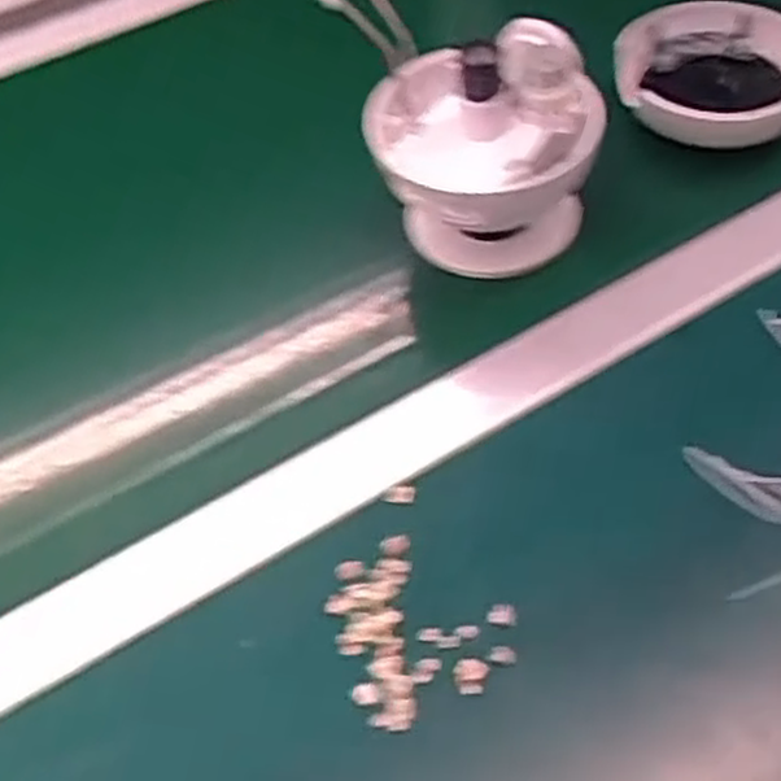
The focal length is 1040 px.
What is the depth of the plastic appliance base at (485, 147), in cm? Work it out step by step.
Endpoints: (441, 49), (538, 269)
Actual size ≈ 12.9 cm
Size in the image = √((538 - 441)² + (269 - 49)²) = 240 px
Depth = focal length × actual size / size in the image = 1040 × 12.9 / 240 = 55.9 cm
